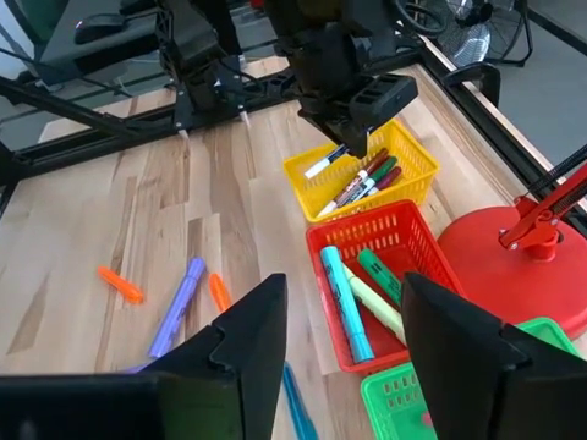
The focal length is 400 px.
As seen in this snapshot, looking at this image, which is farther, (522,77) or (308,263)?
(522,77)

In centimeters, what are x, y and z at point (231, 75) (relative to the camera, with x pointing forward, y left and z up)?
(70.2, 10.8, 25.6)

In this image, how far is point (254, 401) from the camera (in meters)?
0.07

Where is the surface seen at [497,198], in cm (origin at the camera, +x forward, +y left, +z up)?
(43.9, -23.3, 2.4)

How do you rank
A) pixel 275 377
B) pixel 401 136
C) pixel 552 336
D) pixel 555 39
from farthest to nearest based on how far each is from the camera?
pixel 555 39, pixel 401 136, pixel 552 336, pixel 275 377

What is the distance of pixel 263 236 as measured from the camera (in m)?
0.49

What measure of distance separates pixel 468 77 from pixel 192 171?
17.04 inches

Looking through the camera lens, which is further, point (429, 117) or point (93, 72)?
point (93, 72)

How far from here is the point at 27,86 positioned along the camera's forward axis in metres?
0.61

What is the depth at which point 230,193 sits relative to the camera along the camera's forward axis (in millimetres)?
552

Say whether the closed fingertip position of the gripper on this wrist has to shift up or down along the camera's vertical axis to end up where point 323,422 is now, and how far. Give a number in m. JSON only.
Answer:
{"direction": "down", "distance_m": 0.152}

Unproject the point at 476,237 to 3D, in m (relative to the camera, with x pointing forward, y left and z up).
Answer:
(0.381, -0.181, -0.017)

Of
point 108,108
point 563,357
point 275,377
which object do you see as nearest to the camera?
point 563,357

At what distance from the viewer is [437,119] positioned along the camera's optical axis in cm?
55.7

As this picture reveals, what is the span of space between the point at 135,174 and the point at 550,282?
0.58 m

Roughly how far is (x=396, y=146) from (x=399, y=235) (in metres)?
0.14

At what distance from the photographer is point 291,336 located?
390 mm

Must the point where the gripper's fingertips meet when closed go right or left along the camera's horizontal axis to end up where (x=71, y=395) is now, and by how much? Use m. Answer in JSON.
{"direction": "left", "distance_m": 0.035}

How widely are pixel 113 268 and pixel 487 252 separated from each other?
1.438 ft

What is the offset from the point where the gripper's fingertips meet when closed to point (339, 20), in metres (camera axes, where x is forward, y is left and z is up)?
(0.174, -0.018, 0.163)

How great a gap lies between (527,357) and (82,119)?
2.378 ft

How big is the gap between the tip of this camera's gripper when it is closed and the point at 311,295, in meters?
0.31

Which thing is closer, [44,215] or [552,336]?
[552,336]

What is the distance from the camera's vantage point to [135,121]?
695 mm

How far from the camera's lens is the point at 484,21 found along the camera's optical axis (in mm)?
1814

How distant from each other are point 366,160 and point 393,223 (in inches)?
5.15

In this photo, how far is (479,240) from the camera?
37.8 centimetres
